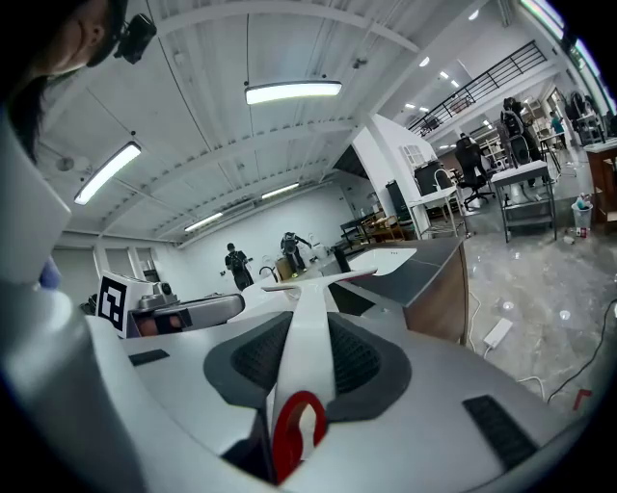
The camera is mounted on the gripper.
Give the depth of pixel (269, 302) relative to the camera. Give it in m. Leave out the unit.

1.53

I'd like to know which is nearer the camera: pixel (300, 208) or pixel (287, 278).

pixel (287, 278)

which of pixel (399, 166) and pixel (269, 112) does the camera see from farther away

pixel (399, 166)

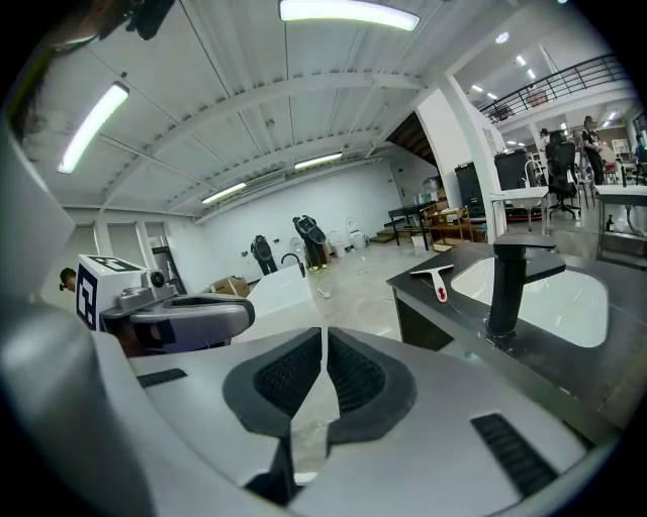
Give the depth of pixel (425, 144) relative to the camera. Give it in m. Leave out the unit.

3.02

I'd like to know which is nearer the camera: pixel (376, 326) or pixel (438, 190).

pixel (376, 326)

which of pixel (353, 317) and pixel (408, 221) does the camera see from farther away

pixel (408, 221)

